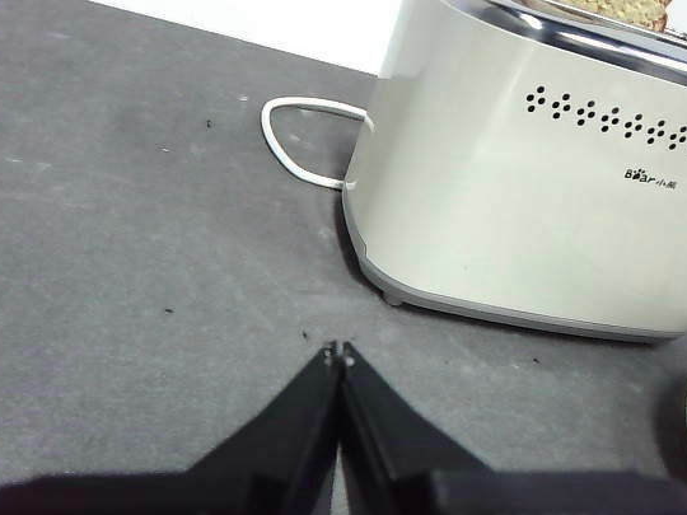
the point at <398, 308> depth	36.4 cm
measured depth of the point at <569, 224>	31.8 cm
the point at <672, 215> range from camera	32.1 cm
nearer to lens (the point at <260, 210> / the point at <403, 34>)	the point at <403, 34>
